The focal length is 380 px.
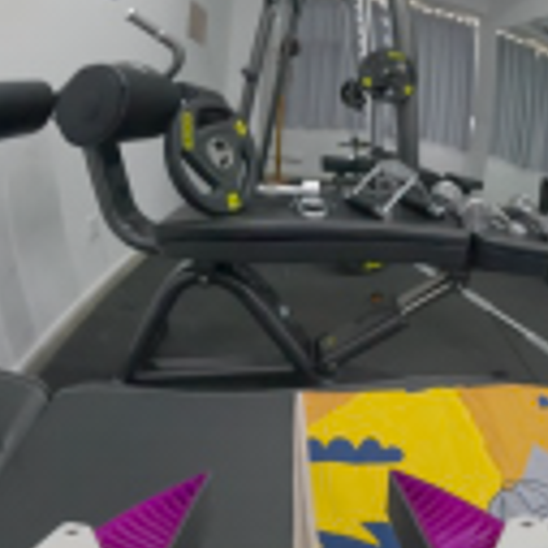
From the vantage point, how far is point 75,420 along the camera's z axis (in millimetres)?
330

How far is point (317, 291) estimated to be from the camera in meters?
1.823

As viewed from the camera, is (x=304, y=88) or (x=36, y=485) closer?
(x=36, y=485)

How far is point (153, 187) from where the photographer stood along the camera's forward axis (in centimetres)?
220.2

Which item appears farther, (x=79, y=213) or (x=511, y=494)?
(x=79, y=213)

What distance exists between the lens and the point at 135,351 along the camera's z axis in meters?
1.023

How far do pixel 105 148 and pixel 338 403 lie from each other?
0.766 meters

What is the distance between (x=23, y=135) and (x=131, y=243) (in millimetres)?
402

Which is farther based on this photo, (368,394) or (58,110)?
(58,110)

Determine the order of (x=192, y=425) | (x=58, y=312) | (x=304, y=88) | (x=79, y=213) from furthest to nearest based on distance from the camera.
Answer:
1. (x=304, y=88)
2. (x=79, y=213)
3. (x=58, y=312)
4. (x=192, y=425)

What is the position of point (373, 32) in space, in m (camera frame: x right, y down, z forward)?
(0.760, -2.079, 2.600)

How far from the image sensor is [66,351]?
1303 mm

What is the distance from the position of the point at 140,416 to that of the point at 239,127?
65.6 centimetres

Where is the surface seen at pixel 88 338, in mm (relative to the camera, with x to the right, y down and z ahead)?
(-758, 234, 1388)

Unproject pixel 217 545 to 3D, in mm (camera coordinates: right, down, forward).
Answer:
(-45, 192, 218)

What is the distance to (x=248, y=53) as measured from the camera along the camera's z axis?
344.5 centimetres

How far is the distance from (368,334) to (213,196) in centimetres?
49.5

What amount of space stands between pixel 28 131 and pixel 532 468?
3.456 feet

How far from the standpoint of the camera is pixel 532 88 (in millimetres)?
3685

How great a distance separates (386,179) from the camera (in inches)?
33.52

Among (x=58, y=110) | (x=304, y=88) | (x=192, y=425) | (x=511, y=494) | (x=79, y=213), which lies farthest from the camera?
(x=304, y=88)

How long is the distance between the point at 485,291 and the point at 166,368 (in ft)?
5.847

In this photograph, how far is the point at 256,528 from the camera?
232 mm
